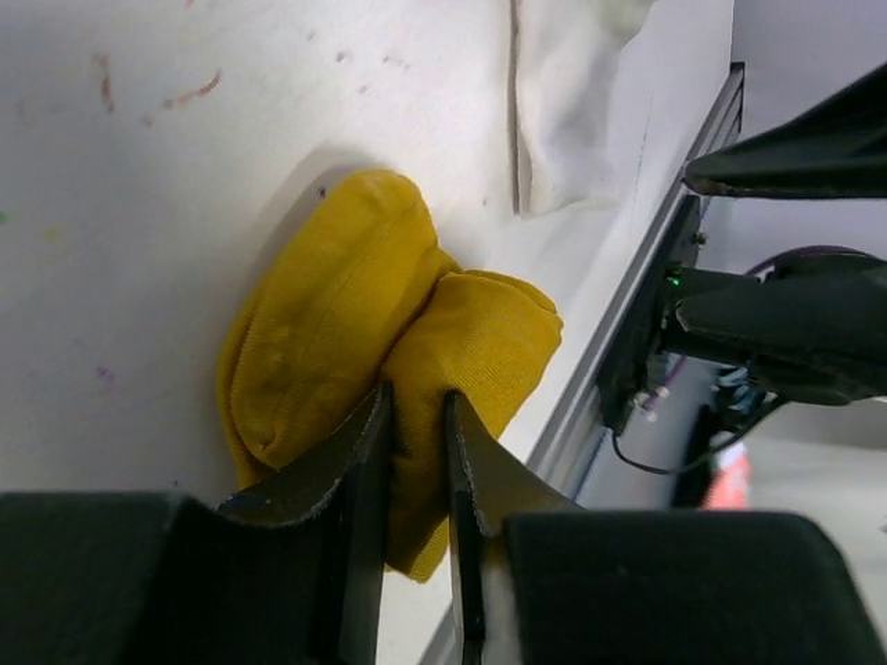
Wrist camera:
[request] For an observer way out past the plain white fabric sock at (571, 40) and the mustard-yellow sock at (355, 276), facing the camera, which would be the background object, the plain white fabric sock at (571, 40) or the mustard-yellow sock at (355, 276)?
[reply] the mustard-yellow sock
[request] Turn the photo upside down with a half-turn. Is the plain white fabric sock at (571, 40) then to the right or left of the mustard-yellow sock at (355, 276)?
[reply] left
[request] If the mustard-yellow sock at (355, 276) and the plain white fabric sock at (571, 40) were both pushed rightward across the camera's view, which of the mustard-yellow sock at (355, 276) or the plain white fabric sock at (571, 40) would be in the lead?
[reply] the plain white fabric sock
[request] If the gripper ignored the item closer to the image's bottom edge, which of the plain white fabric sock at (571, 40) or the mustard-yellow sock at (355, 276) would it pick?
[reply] the plain white fabric sock
